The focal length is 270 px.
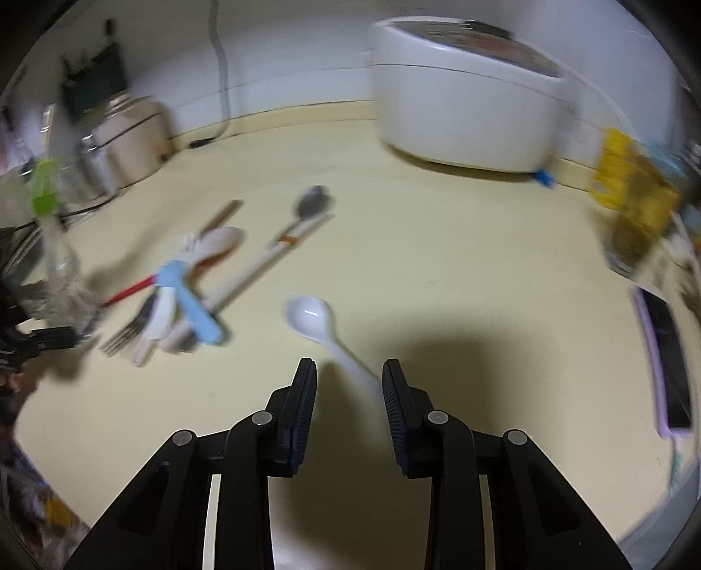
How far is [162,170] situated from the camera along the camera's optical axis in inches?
17.47

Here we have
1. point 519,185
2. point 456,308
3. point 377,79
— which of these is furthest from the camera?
point 519,185

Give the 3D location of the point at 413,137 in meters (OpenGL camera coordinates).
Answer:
(0.074, 0.181, -0.254)

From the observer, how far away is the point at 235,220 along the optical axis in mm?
259

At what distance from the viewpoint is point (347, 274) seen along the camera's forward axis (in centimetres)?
19.5

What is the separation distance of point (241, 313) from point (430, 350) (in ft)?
0.418

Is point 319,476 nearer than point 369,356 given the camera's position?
Yes

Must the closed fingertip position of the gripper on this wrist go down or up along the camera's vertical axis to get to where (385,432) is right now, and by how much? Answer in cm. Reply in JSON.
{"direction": "down", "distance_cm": 3.1}

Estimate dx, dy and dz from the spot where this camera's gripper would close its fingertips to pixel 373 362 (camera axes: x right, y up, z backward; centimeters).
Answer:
(1.4, 0.1, -2.1)

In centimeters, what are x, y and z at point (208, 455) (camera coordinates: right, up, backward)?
(-4.2, -4.7, -6.4)

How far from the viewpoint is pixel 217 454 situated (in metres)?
0.065

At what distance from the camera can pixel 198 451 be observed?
6.3cm

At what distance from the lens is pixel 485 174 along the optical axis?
0.977ft

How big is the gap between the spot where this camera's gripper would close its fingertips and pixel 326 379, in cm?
2.2

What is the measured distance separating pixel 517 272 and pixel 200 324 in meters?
0.239

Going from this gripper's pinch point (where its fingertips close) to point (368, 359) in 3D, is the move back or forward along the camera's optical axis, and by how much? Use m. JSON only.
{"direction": "forward", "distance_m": 0.023}

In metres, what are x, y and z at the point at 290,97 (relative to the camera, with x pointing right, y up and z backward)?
(-0.124, 0.443, -0.458)

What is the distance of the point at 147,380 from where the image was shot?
146mm

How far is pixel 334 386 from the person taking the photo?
0.142 metres

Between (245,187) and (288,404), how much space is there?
31.3cm

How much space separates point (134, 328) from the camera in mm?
175

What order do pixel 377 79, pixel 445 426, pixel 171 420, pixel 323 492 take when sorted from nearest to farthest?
1. pixel 445 426
2. pixel 323 492
3. pixel 171 420
4. pixel 377 79

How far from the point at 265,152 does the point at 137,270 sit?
0.291 metres

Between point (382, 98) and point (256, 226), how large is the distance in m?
0.217

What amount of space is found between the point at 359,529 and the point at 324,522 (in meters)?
0.017

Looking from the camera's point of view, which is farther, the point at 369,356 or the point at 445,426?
the point at 369,356

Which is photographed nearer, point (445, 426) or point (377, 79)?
point (445, 426)
